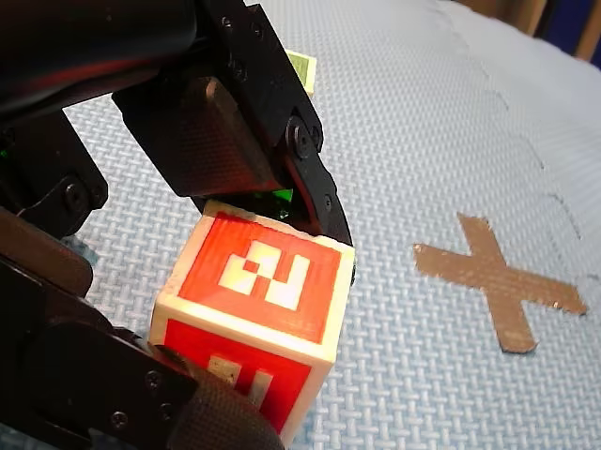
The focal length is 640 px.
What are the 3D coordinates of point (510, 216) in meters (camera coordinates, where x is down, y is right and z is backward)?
(-0.019, 0.117, -0.278)

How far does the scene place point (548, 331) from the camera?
0.222 metres

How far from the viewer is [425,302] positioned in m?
0.219

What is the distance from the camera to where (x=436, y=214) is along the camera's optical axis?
0.264 metres

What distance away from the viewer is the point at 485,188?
290 millimetres

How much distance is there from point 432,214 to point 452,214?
1.1cm

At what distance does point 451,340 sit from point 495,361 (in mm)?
19

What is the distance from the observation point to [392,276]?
226mm

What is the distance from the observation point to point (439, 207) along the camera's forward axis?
10.55 inches

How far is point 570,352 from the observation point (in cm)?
21.6

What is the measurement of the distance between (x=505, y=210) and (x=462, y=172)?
3.0cm

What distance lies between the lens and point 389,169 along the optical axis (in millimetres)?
280

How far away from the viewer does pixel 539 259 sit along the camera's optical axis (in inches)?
10.23

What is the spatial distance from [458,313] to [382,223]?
5.1cm

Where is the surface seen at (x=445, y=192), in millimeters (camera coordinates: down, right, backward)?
(-29, 84, -278)

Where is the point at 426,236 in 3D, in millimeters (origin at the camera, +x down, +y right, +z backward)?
(-8, 67, -250)
